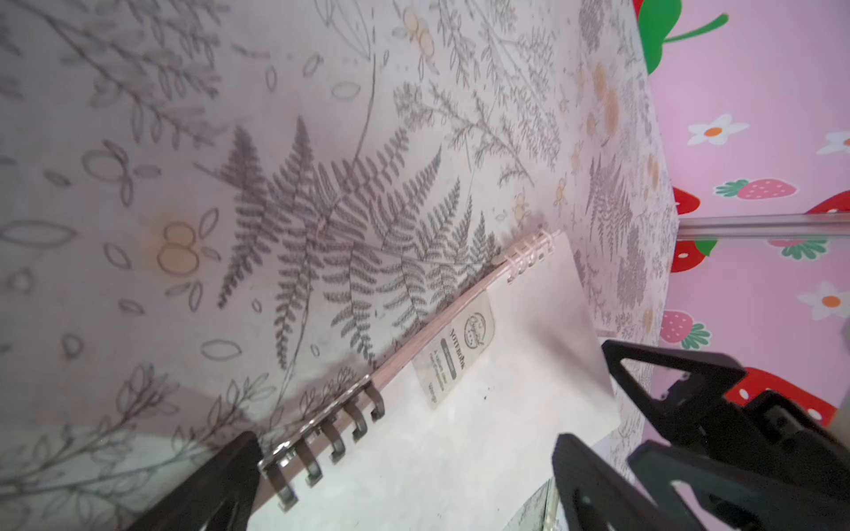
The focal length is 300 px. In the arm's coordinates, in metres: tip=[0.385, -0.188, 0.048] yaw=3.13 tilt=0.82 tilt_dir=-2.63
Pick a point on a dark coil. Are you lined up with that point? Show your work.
Dark coil: at (336, 443)
Where the gripper would land if it went straight down: (361, 404)
Error right in the image ≈ -0.011 m
Error up in the image ≈ -0.011 m
Image right, in the arm's axes = (cos(yaw), sin(yaw)) = (cos(3.13), sin(3.13)) = (-1.000, 0.012)
Image up, in the arm's axes = (-sin(yaw), cos(yaw)) = (-0.012, -1.000)
Move = error right × image right + error up × image up = -0.011 × (-1.000, 0.012) + (-0.011) × (-0.012, -1.000) = (0.011, 0.011) m
Goal = tip + move = (0.385, -0.188) + (0.011, 0.011) = (0.396, -0.177) m
Distance to move = √(0.011² + 0.011²) = 0.016 m
Lined up (within 0.02 m)? 0.016 < 0.02, so yes
